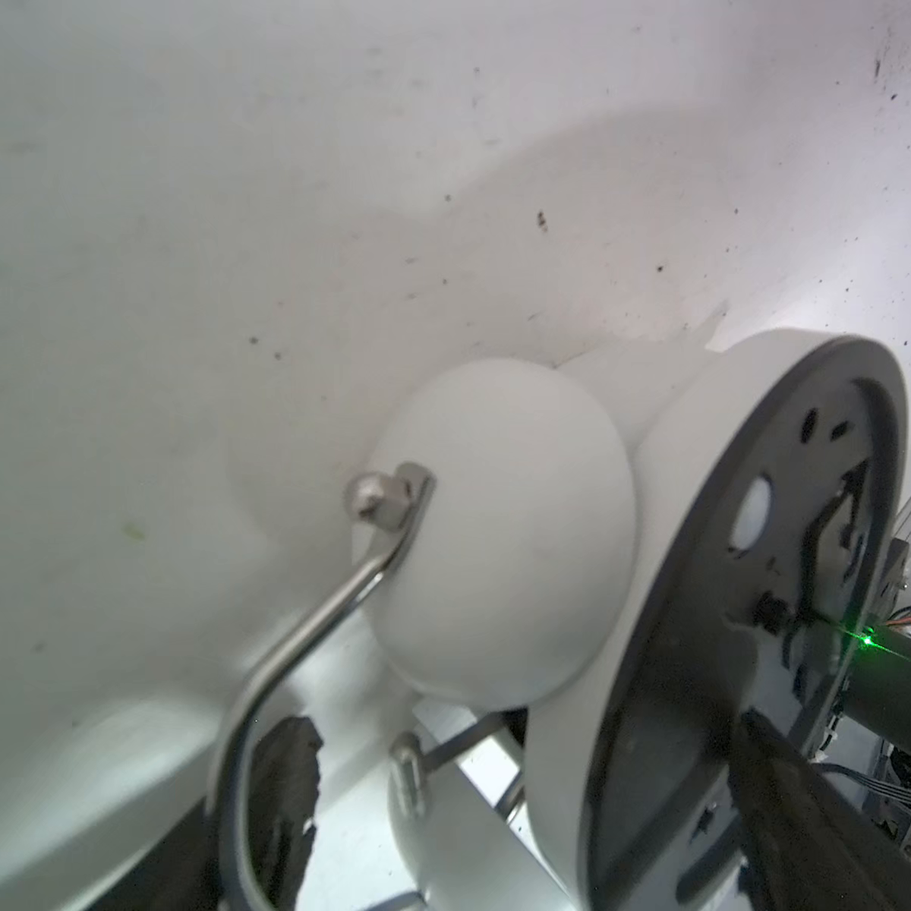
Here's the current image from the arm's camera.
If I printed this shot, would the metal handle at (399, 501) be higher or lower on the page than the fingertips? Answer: higher
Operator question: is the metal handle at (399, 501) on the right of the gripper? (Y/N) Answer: N
